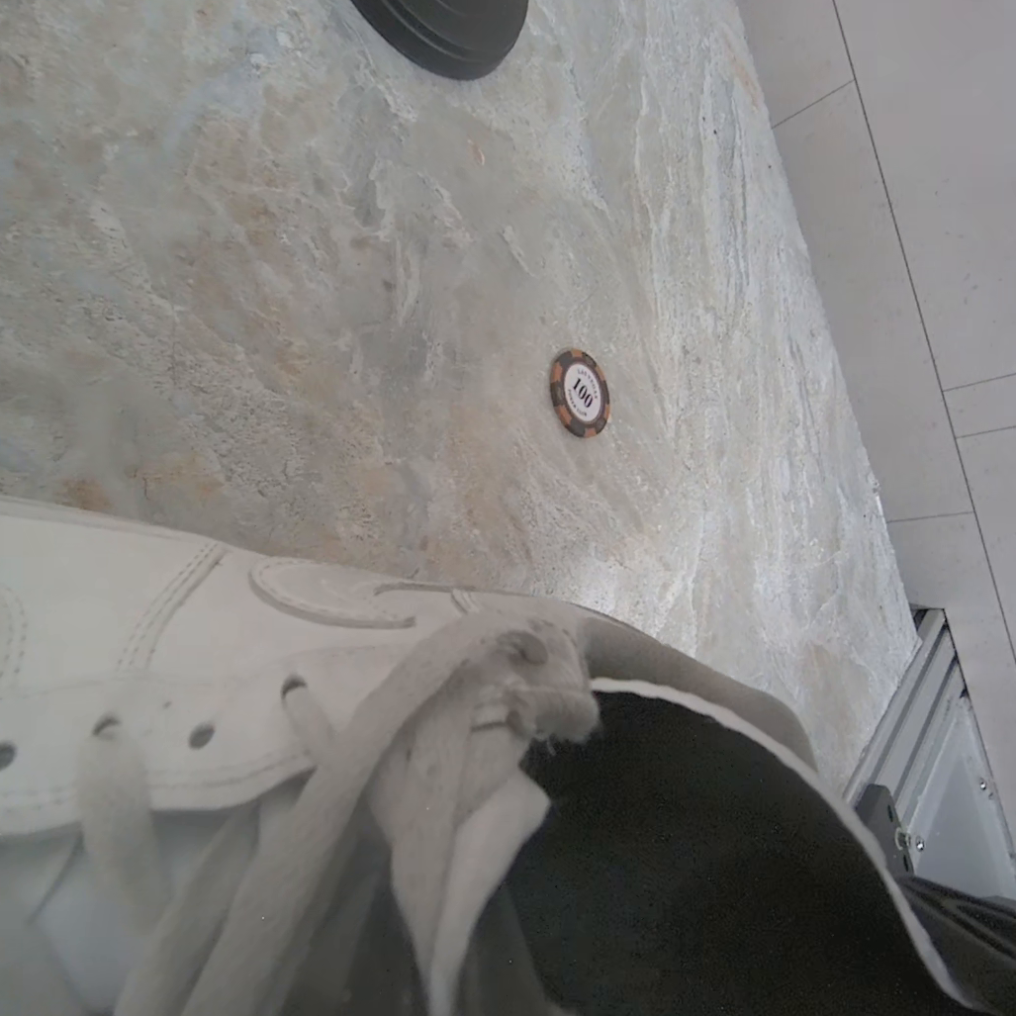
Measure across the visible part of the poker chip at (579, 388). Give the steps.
Actual size ≈ 3.9 cm
Edges: (579, 350), (579, 436)
Apparent size = 436 − 350 = 86 px
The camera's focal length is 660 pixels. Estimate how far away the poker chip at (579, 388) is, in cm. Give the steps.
Distance = focal length × actual size ÷ apparent size = 660 × 3.9 ÷ 86 = 29.9 cm
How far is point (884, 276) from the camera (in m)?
0.522
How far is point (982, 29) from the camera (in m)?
0.443
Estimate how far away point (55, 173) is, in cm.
18.3
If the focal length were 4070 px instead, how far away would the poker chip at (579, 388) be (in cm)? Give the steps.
Distance = focal length × actual size ÷ apparent size = 4070 × 3.9 ÷ 86 = 184.6 cm
